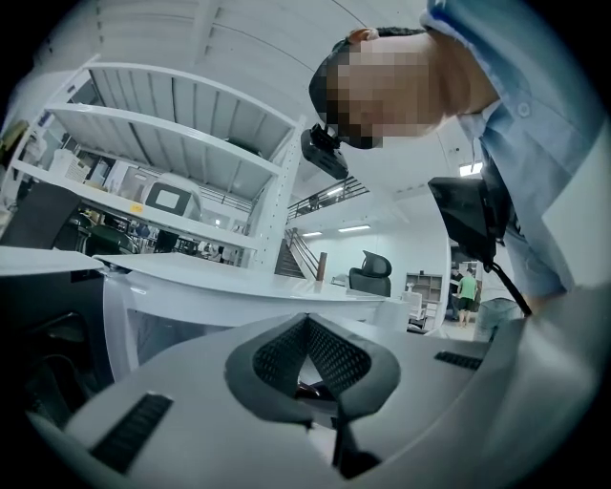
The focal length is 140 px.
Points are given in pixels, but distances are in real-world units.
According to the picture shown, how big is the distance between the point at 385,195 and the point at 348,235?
240.0 cm

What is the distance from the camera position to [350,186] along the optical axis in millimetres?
4077

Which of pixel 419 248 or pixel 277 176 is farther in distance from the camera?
pixel 419 248

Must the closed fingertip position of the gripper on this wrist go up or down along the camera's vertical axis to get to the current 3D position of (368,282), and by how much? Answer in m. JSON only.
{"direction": "down", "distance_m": 0.200}

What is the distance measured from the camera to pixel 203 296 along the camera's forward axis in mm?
95

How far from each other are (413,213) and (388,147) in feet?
7.570

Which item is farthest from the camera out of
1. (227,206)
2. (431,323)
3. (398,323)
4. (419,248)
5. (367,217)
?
(227,206)

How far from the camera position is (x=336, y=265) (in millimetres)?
4878

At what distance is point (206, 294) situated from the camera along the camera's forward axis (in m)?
0.096

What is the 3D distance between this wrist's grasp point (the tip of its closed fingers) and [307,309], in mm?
40

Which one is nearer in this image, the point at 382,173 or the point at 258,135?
the point at 258,135

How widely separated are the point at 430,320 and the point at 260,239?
12.042 ft

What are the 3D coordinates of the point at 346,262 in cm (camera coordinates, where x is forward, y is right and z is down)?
(462.3, 134.0, 57.9)

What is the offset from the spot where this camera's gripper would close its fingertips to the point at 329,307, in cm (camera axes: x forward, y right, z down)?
(5.1, 2.1, 2.0)

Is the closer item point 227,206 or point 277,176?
point 277,176

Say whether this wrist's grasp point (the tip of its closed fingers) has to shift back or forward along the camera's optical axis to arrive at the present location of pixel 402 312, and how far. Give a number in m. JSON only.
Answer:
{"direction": "forward", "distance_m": 0.106}

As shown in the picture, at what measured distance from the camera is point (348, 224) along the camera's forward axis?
15.364 feet

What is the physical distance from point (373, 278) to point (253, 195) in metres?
1.117

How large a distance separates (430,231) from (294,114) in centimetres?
384.5

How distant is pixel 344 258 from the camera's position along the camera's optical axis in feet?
15.516

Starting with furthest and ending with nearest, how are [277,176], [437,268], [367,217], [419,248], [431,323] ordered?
[367,217], [419,248], [437,268], [431,323], [277,176]

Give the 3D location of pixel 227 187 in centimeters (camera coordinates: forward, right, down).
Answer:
(101.7, -61.4, -45.2)

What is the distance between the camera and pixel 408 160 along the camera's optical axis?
184.9 cm

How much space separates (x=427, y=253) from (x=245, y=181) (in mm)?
3990

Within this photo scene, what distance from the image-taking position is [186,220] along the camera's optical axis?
48.6 cm

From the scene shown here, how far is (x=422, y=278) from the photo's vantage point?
9.264 ft

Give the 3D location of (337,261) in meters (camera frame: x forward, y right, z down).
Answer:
(4.883, 1.109, 0.574)
